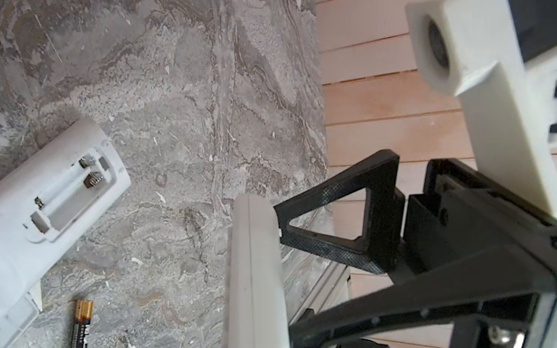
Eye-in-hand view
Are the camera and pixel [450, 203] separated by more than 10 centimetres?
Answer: Yep.
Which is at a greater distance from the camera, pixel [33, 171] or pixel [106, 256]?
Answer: Pixel [106, 256].
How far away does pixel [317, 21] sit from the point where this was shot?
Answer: 74.5 centimetres.
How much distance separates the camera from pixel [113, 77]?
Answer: 30.1 centimetres.
